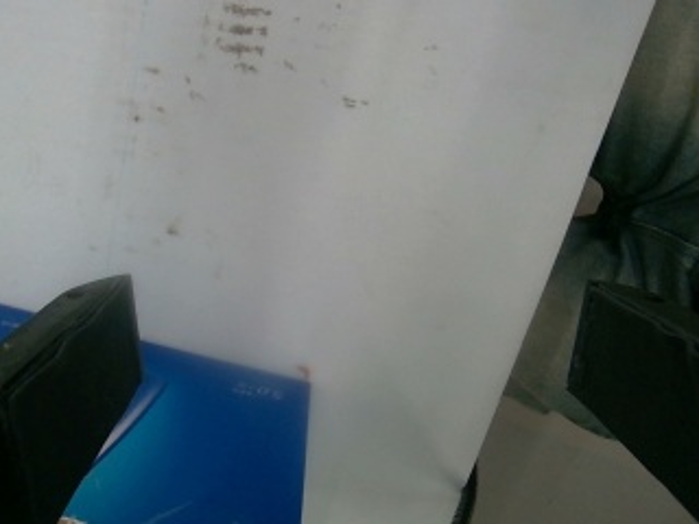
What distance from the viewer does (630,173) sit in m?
0.499

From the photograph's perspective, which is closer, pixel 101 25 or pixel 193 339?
pixel 101 25

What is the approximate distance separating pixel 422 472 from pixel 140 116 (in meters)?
0.328

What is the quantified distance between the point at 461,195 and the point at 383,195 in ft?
0.170

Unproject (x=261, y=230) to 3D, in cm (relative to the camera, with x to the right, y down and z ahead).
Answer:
(-6.0, -2.1, 31.7)

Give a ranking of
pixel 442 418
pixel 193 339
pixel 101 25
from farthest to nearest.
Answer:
pixel 442 418, pixel 193 339, pixel 101 25

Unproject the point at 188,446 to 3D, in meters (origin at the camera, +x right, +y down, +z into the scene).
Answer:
(-0.085, 0.097, 0.242)

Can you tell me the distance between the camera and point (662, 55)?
420 millimetres

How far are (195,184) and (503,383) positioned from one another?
0.852 feet

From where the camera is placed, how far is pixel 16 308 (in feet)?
1.040

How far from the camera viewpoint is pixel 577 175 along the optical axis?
0.322 meters

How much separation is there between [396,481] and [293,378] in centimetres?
11.8

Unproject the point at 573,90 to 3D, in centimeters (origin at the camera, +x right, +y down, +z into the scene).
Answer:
(13.9, -10.7, 30.9)

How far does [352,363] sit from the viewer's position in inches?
13.55

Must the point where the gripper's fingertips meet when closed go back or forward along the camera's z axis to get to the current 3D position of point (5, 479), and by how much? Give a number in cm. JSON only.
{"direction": "back", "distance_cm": 5.6}

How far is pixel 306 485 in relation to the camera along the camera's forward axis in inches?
14.46

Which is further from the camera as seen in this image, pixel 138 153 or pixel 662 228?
pixel 662 228

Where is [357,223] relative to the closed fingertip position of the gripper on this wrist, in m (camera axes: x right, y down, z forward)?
(0.005, -0.033, 0.206)

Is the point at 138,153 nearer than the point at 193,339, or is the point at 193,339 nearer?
the point at 138,153

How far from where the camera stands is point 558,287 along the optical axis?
48.1cm

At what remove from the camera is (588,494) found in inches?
45.42

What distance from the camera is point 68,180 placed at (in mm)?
301

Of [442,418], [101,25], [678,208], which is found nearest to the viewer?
[101,25]

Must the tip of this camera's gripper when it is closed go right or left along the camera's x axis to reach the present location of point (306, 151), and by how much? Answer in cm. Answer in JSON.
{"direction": "left", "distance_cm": 2.7}

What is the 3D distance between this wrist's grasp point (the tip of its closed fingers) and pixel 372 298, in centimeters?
22.1

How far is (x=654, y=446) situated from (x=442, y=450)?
1.012ft

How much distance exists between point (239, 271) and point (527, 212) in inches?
7.78
